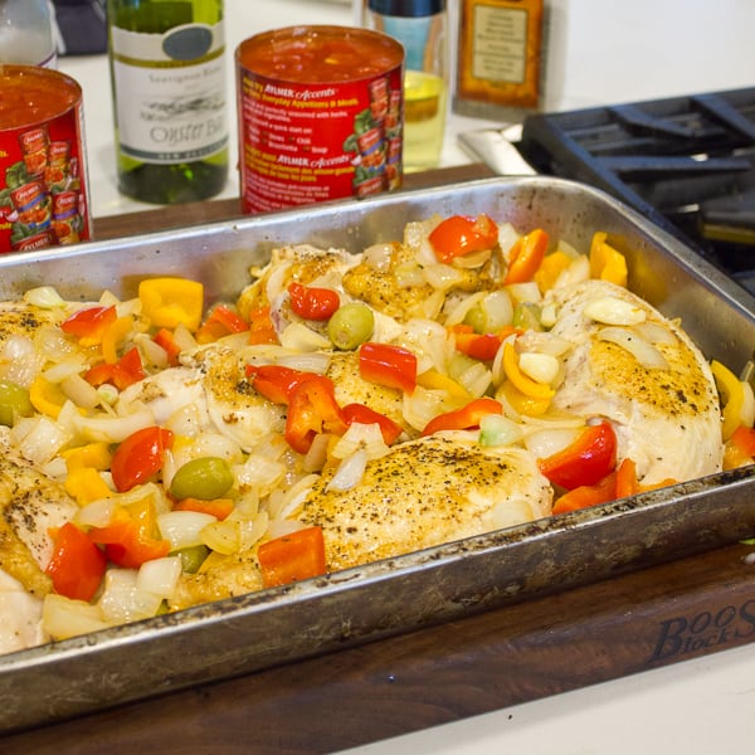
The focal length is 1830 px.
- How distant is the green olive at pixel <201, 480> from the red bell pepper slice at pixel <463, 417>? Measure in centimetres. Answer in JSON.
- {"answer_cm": 13.4}
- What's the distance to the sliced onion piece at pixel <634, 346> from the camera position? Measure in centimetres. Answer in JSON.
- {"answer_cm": 93.6}
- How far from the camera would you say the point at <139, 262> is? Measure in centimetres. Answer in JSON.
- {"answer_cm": 101.7}
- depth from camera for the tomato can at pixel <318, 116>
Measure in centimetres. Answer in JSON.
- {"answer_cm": 104.3}
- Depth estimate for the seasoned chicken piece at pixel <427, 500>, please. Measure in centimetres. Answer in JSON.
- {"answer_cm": 84.3}
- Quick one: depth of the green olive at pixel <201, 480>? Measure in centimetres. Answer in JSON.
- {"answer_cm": 88.2}
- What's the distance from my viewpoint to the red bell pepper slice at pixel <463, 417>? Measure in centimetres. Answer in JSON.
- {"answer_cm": 91.2}
